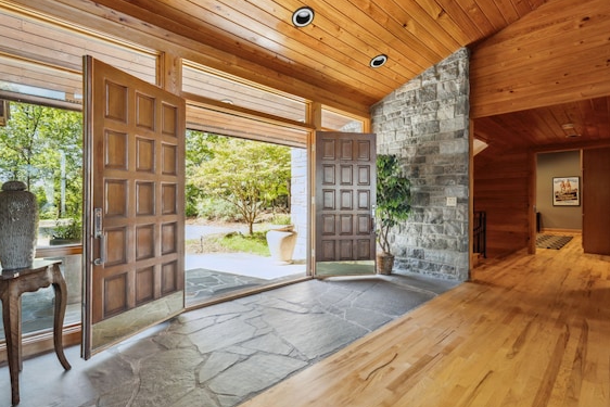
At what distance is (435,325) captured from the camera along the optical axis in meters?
2.71

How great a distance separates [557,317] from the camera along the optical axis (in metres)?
2.93

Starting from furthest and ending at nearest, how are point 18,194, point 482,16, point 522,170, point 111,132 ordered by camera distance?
point 522,170, point 482,16, point 111,132, point 18,194

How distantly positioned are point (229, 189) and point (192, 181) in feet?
3.17

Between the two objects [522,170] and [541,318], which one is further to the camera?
[522,170]

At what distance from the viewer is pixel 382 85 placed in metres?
4.59

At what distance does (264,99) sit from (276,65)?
1.45 feet

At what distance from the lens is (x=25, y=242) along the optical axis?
1.85 meters

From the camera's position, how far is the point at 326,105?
14.7 feet

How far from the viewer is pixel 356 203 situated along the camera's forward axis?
4.46 meters

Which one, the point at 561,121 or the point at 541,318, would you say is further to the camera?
the point at 561,121

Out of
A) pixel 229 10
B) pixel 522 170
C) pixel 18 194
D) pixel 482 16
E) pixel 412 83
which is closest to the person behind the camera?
pixel 18 194

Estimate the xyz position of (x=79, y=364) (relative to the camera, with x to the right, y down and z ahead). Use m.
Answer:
(-1.54, 1.10, 2.11)

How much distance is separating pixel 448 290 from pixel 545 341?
137 centimetres

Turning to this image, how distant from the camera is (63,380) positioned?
192 cm

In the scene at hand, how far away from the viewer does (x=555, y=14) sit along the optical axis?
3653mm

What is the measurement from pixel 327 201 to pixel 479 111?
2.41 meters

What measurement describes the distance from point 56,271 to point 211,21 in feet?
7.90

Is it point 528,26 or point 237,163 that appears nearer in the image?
point 528,26

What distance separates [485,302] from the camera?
3.35 metres

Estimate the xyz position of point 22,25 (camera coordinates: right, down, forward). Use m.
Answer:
(-2.03, -1.28, 2.20)

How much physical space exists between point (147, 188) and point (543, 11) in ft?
16.0

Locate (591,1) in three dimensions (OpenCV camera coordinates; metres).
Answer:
(3.17, -2.24, 3.43)
